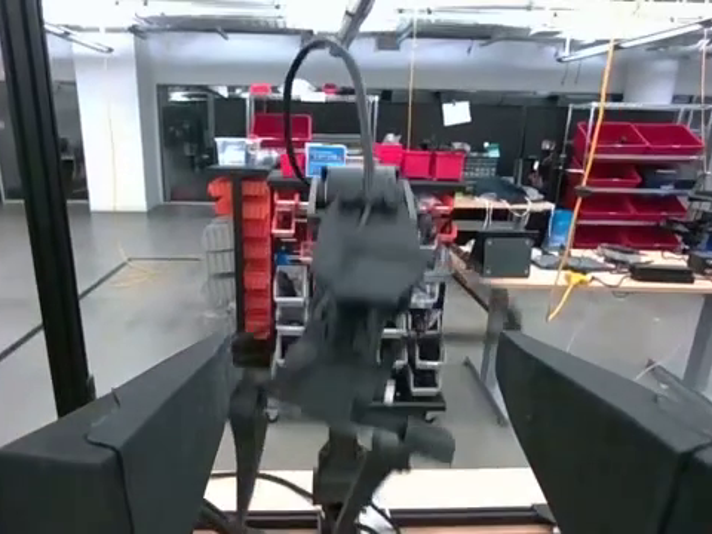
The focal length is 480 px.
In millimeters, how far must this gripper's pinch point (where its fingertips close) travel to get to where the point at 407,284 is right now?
162

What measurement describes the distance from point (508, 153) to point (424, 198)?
2954 mm

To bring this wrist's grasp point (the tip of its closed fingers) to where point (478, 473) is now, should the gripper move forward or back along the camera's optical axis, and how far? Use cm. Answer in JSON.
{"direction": "forward", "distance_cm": 77.8}

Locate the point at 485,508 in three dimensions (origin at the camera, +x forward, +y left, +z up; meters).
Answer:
(0.797, -0.210, -0.394)

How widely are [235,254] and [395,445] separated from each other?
2411mm

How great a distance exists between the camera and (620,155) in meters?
4.636

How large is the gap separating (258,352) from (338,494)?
7.177 ft

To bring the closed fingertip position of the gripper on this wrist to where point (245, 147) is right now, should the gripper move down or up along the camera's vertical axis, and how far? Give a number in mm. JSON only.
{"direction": "up", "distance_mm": 705}

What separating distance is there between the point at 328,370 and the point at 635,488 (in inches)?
8.61

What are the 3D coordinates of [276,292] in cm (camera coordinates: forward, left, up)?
(229.0, 38.7, -12.6)

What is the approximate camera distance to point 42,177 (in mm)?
506

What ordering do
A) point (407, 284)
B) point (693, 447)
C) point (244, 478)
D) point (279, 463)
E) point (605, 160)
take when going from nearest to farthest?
point (693, 447) → point (407, 284) → point (244, 478) → point (279, 463) → point (605, 160)

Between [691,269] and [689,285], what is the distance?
0.228 metres

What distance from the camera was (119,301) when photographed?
140.52 inches

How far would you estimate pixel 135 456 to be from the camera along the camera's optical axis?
0.198ft

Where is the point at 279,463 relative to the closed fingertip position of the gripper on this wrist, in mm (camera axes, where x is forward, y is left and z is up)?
(1949, 338, -838)

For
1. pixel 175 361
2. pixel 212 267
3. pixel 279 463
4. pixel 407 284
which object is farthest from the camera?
pixel 212 267

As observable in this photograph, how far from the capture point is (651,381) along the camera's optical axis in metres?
2.914

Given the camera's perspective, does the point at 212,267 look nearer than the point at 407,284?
No

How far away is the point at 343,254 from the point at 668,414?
0.208 metres

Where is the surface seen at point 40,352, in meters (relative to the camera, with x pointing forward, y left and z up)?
(2.742, 1.921, -0.520)

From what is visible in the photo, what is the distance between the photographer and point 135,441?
60 millimetres

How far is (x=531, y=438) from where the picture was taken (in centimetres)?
9.4

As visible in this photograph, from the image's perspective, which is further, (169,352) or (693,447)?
(169,352)

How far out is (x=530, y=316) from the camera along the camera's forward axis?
3696 mm

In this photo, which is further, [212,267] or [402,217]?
[212,267]

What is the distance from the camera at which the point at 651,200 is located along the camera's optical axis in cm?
473.5
